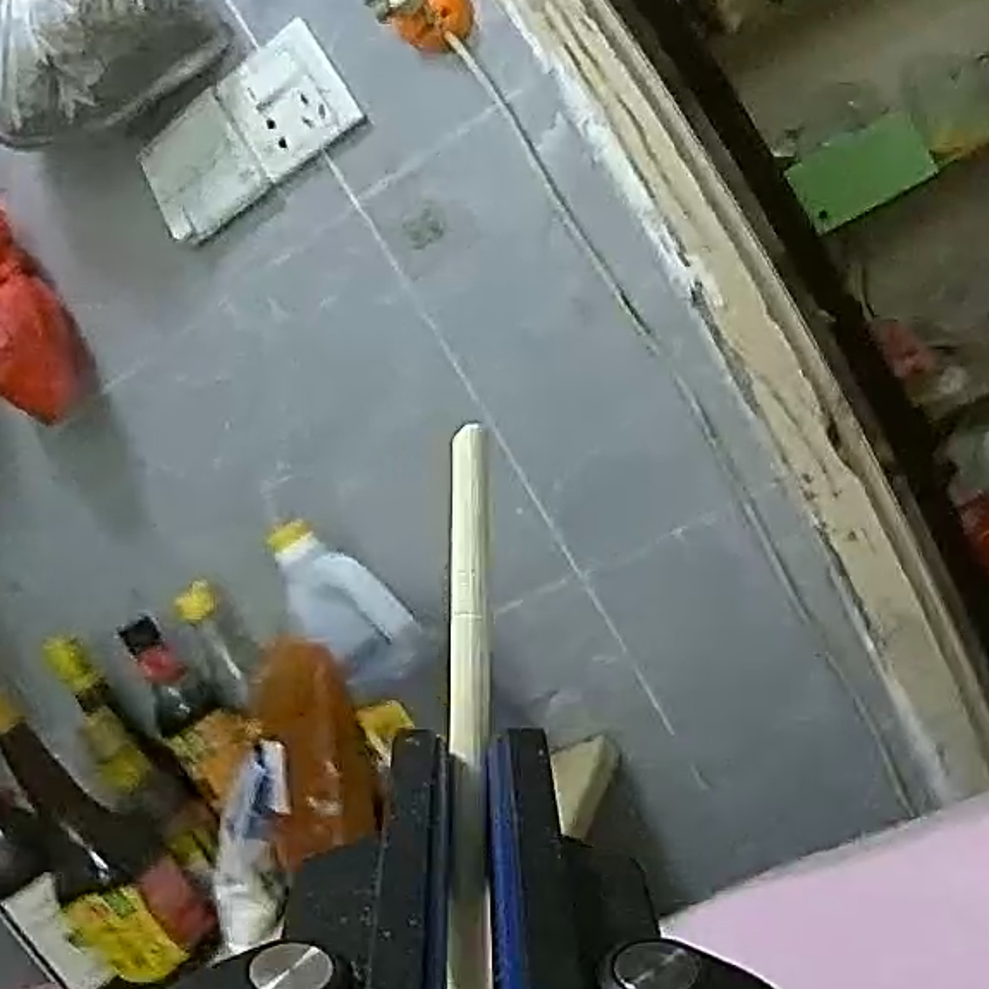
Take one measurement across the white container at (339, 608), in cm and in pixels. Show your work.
True span ≈ 13.7 cm
Opposite edges: (269, 541), (408, 676)
Span in pixels = sqrt((408 - 269)^2 + (676 - 541)^2) = 194 px
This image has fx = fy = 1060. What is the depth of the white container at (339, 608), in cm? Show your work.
Distance from the camera = focal length * true span / span in pixels = 1060 * 13.7 / 194 = 74.9 cm
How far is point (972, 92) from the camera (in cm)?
160.7
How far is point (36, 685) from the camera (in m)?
0.969
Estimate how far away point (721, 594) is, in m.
0.706
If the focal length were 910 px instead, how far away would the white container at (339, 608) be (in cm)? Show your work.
Distance from the camera = focal length * true span / span in pixels = 910 * 13.7 / 194 = 64.3 cm
